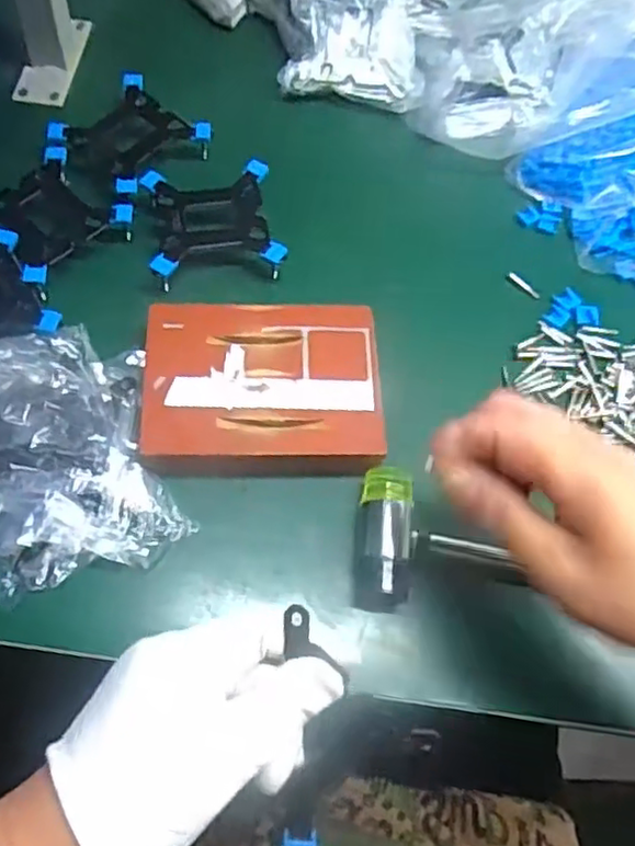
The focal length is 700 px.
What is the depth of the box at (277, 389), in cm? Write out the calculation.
Opposite edges: (141, 394), (381, 394)
True size ≈ 14.3 cm
Size in the image = 381 − 141 = 240 px
Depth = focal length × true size ÷ size in the image = 700 × 14.3 ÷ 240 = 41.7 cm
